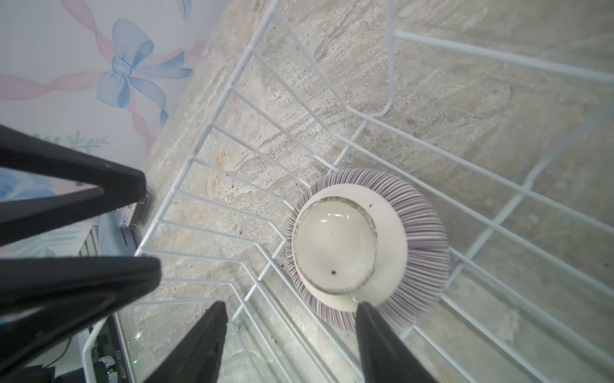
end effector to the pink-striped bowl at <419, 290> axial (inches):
0.7
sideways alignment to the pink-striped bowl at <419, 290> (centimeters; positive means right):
+6.9
